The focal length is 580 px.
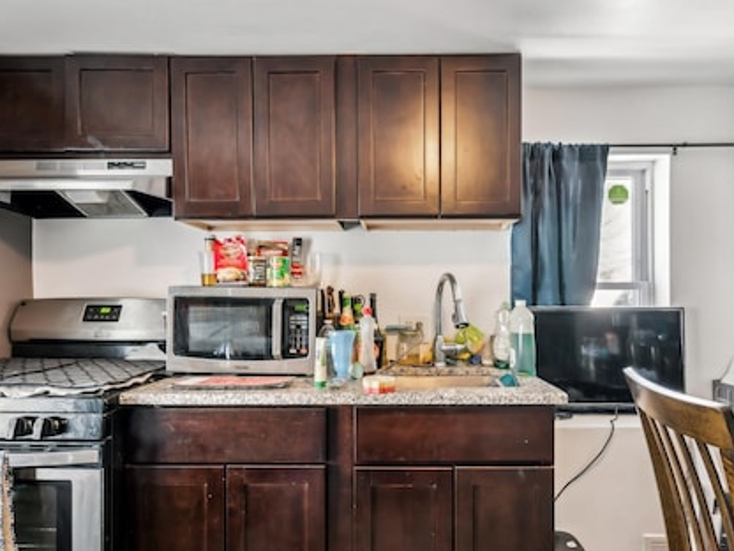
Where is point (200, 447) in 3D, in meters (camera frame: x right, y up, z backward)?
(-0.56, -0.58, -1.94)

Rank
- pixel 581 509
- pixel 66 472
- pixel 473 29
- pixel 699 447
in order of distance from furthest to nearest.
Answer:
pixel 581 509 → pixel 473 29 → pixel 66 472 → pixel 699 447

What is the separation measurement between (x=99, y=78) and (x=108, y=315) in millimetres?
995

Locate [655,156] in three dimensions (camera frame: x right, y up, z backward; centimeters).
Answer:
(141, 58, -279)

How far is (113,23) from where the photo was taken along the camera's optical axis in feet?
7.13

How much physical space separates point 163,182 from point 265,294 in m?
0.61

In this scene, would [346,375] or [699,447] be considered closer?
[699,447]

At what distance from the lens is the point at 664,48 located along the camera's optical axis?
232cm

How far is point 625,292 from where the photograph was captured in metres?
2.90

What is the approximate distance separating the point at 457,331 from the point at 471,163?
2.41 ft

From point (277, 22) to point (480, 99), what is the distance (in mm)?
832

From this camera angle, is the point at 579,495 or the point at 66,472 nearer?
the point at 66,472

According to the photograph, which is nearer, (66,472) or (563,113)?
(66,472)

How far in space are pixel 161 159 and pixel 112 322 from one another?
0.75 meters

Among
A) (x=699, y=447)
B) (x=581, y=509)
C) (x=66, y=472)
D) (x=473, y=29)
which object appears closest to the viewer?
(x=699, y=447)

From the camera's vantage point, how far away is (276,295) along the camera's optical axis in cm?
231

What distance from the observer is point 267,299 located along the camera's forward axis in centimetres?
231

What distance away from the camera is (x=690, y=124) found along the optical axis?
2765 mm

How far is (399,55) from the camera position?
238 centimetres

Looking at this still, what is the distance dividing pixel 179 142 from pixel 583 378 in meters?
2.08

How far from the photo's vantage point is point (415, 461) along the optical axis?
1.90m

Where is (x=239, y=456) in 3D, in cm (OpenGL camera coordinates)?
(-43, -61, -193)

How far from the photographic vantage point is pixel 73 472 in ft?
5.90
